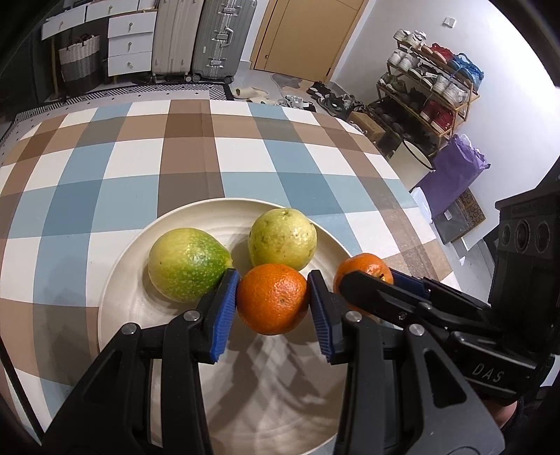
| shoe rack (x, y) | (431, 84) |
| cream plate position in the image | (123, 301) |
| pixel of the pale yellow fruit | (282, 243) |
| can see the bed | 0 |
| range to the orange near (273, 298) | 4.1 inches |
